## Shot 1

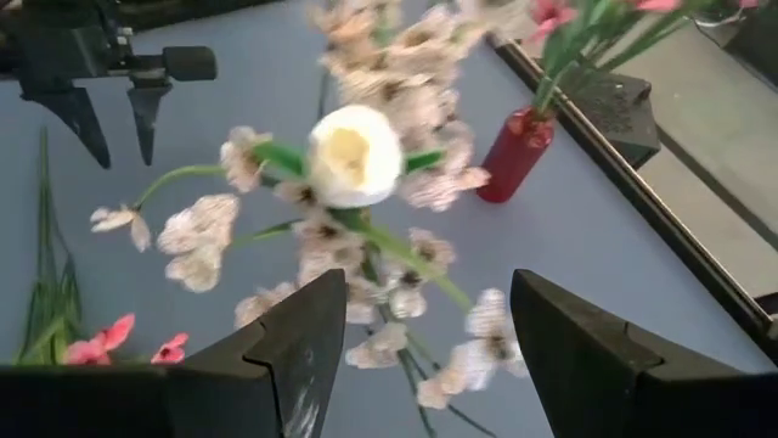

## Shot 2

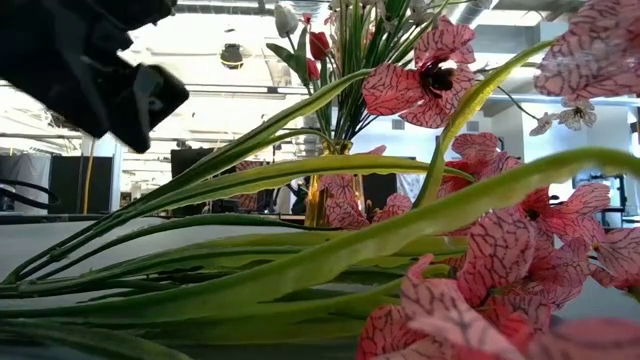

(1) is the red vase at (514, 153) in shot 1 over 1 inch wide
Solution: Yes
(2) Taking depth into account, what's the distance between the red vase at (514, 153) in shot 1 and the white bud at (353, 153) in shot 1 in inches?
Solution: 12.7
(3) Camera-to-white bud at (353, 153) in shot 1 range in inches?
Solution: 4.9
